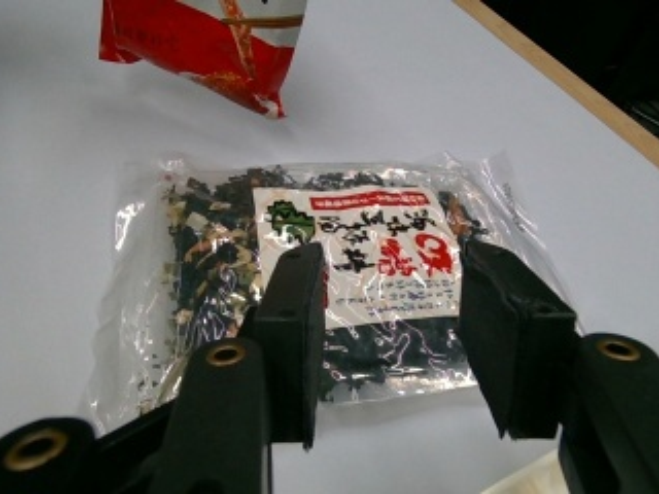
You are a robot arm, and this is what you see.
Q1. Determine the distance from the packet at (x=353, y=233) to the spot at pixel (x=639, y=377). In centimeters, please. Just the number.
A1. 21.3

Q2. 19 cm — is the red bag at (x=202, y=36) closer than that to the camera?
A2. no

Q3. Need the farther of the spot at pixel (x=509, y=387) and the packet at (x=353, y=233) from the camera.
A3. packet at (x=353, y=233)

